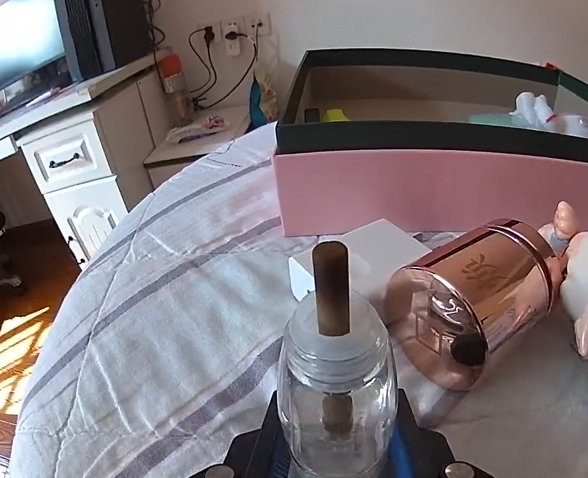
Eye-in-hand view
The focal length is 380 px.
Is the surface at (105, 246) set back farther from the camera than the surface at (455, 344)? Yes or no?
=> Yes
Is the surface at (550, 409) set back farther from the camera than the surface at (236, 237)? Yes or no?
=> No
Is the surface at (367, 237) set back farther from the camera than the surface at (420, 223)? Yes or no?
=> No
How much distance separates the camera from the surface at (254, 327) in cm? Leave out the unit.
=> 14.7
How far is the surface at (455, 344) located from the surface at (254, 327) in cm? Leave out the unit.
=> 7.8
